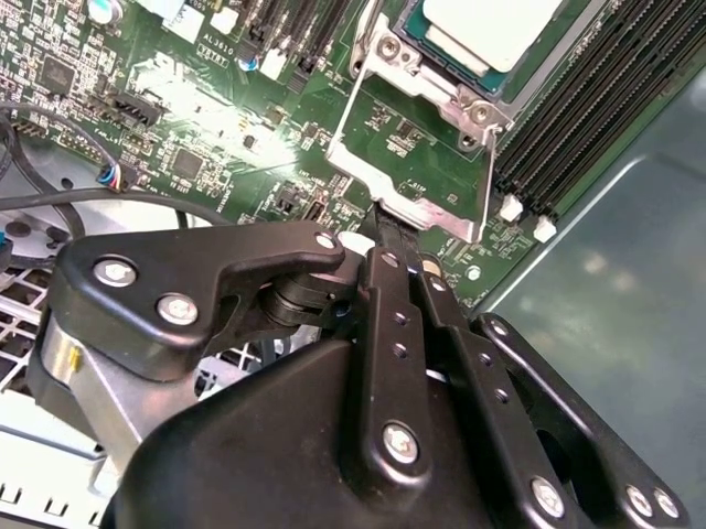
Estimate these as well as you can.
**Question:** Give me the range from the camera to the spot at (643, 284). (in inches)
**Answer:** Somewhere near 6 inches.

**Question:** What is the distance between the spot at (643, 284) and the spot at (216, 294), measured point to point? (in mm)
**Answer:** Approximately 159 millimeters.

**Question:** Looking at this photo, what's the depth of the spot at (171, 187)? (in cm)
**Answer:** It's roughly 20 centimeters from the lens.

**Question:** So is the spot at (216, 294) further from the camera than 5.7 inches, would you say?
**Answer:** no

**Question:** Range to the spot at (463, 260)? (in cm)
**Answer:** Approximately 22 centimeters.

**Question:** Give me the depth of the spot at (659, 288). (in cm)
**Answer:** I'd estimate 16 centimeters.

